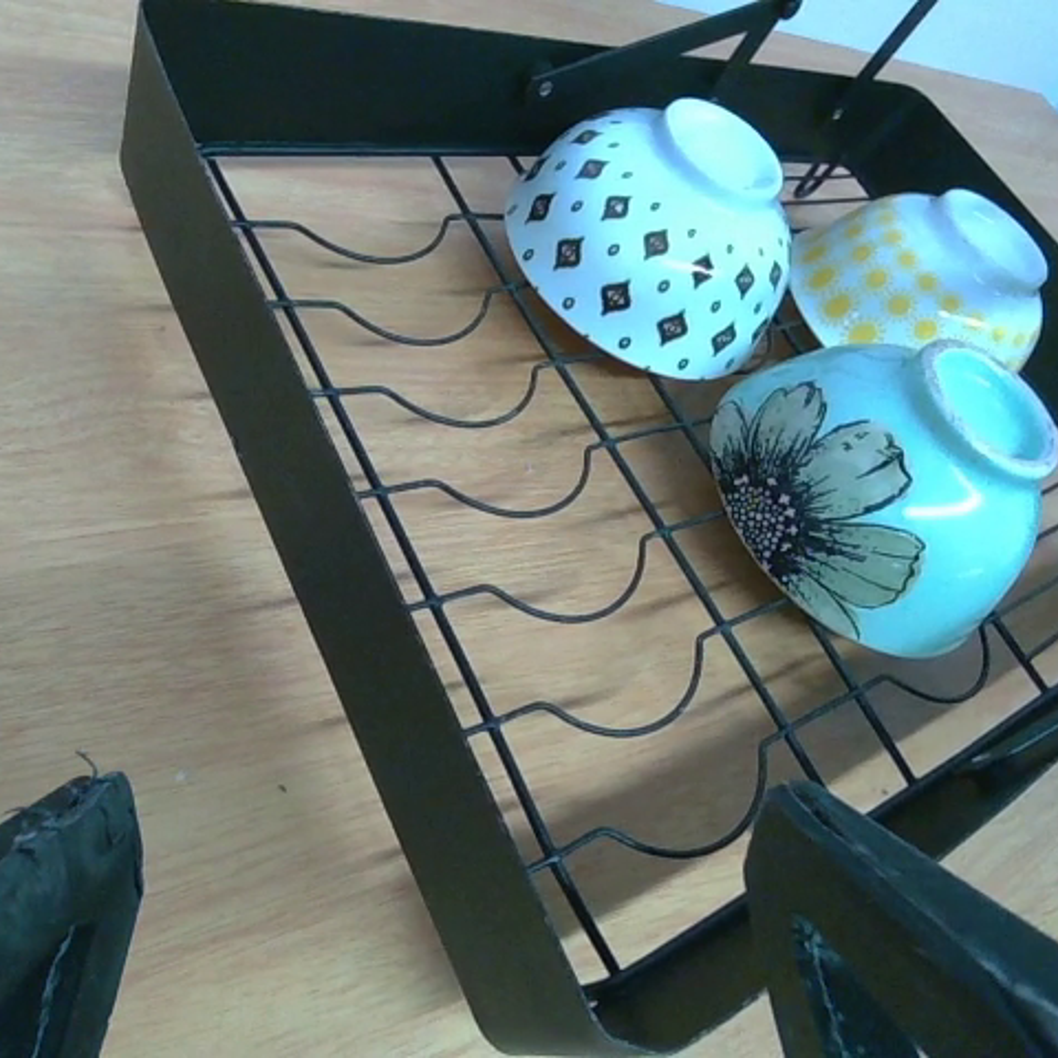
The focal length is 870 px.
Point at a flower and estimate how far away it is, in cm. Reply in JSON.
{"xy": [803, 503], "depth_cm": 27.2}
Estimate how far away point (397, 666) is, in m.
0.181
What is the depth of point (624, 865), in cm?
24.1
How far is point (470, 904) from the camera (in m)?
0.177
